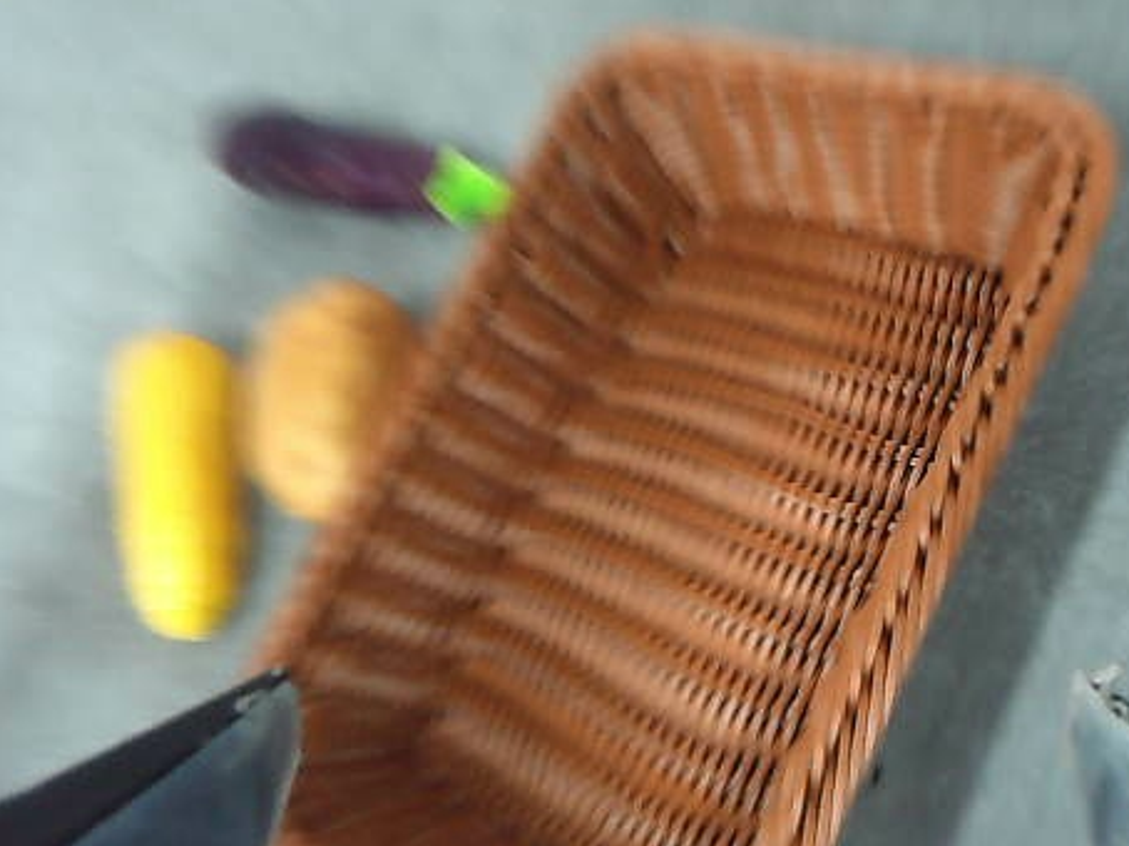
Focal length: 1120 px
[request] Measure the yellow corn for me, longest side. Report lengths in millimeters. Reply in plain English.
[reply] 128 mm end to end.
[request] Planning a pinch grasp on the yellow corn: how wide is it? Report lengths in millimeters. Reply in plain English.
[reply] I'd put it at 46 mm.
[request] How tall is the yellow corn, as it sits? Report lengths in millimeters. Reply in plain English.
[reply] Its top is 40 mm up.
